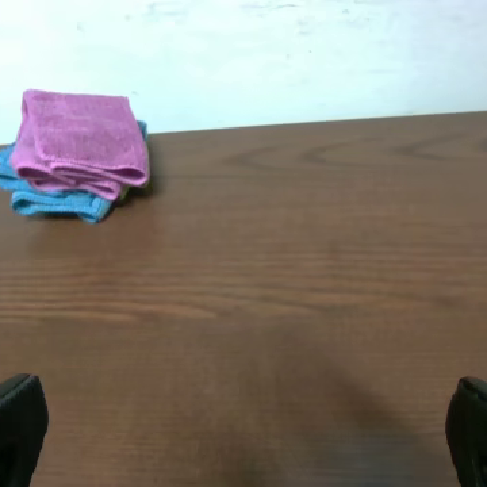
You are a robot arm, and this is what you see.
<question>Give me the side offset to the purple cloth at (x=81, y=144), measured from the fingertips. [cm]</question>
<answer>15.5 cm left</answer>
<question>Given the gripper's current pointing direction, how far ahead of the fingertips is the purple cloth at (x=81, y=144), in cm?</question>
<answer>35.0 cm</answer>
